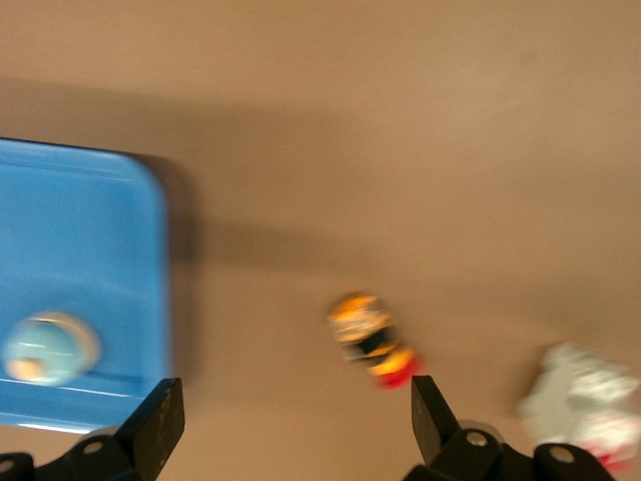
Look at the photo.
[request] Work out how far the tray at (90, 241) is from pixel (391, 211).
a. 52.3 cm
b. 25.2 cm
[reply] b.
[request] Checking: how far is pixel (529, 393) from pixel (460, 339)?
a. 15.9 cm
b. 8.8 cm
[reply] b.
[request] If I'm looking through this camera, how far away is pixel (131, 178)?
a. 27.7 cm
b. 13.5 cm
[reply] a.
